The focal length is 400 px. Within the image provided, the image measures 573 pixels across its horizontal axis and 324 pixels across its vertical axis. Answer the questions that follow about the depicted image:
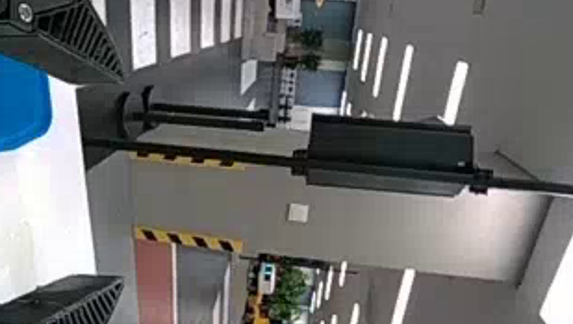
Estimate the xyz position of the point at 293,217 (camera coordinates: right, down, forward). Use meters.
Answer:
(0.046, 0.377, 2.694)

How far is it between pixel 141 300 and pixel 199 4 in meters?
2.802

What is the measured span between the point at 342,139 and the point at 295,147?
1.061 meters

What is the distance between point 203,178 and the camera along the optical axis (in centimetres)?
264.2

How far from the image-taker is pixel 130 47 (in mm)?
2514

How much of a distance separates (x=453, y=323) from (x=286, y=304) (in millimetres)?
7805

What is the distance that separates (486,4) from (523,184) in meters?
2.853

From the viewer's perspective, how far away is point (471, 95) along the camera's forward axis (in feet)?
12.928

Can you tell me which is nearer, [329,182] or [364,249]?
[329,182]

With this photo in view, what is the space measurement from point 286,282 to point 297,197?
8.666 metres

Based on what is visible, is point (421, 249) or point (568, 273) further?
point (421, 249)

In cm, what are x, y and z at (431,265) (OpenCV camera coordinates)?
(98.1, 71.1, 275.5)

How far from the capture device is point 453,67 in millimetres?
4540

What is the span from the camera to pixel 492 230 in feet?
8.644

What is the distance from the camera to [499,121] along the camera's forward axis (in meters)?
3.345

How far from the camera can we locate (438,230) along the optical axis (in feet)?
8.729

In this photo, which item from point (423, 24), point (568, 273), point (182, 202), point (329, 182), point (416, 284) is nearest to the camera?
point (329, 182)

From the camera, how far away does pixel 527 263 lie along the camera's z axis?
2.679 m

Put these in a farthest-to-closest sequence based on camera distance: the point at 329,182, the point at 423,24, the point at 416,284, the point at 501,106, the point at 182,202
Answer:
1. the point at 423,24
2. the point at 416,284
3. the point at 501,106
4. the point at 182,202
5. the point at 329,182

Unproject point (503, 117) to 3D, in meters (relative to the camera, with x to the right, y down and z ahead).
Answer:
(1.729, -0.352, 3.312)

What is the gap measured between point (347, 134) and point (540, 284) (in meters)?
1.719

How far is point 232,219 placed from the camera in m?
2.725

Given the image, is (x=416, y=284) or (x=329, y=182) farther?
(x=416, y=284)
